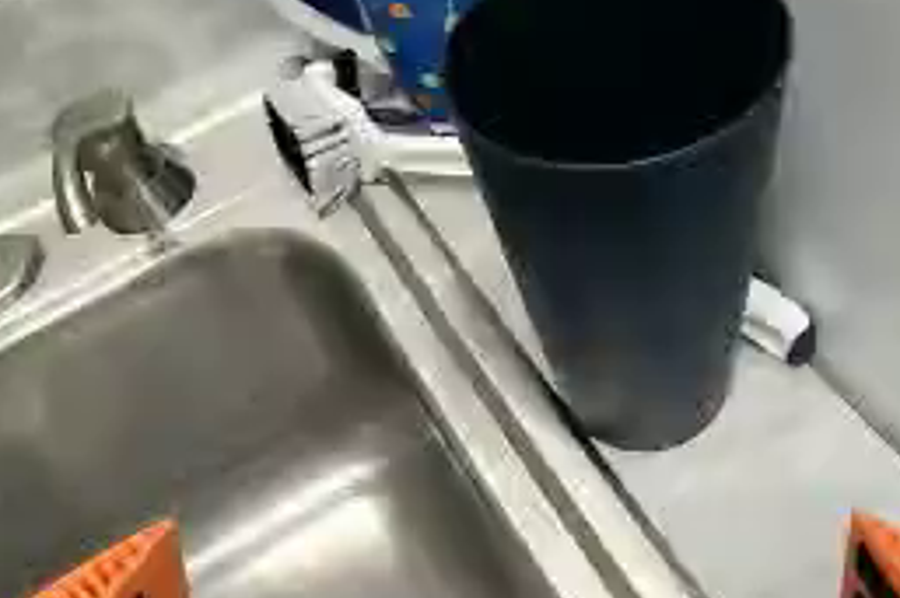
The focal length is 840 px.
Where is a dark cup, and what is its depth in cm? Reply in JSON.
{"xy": [618, 75], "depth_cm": 25.6}
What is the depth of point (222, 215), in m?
0.447
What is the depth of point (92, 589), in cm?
14.9
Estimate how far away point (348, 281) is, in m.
0.412
